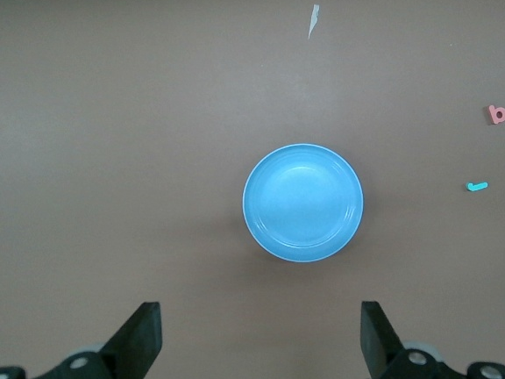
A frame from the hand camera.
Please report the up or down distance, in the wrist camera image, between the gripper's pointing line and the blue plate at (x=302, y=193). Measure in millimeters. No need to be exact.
up: 4 mm
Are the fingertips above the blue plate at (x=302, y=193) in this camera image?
no
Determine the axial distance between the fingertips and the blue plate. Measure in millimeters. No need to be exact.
about 410 mm
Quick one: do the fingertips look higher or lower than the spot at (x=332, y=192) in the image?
lower
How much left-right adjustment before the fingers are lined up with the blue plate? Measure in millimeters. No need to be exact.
right: 42 mm
